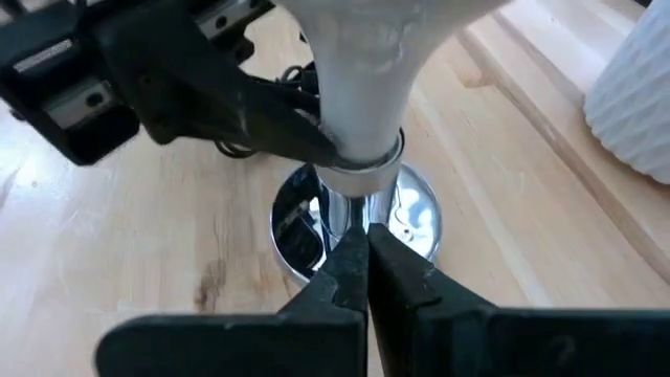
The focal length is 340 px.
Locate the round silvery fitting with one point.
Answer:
(416,222)

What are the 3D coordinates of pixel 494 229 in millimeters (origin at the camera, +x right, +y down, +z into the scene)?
(96, 26, 200)

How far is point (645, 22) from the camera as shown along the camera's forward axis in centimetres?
19.8

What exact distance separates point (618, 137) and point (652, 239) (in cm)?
6.6

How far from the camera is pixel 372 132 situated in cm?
11.3

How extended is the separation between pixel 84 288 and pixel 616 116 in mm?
341

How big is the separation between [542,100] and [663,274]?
0.477ft

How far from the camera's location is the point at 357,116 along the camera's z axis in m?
0.108

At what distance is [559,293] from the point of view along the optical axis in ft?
0.578

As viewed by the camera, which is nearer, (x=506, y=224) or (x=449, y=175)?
(x=506, y=224)

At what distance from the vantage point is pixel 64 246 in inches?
8.15

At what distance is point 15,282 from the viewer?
7.65 inches

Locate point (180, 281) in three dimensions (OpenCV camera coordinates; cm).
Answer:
(-8.8, 5.4, 19.1)

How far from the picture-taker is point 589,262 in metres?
0.185

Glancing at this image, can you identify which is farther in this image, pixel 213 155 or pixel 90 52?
pixel 213 155

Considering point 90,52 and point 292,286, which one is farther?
point 292,286

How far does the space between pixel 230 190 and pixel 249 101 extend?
125mm

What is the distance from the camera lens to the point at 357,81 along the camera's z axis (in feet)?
0.319
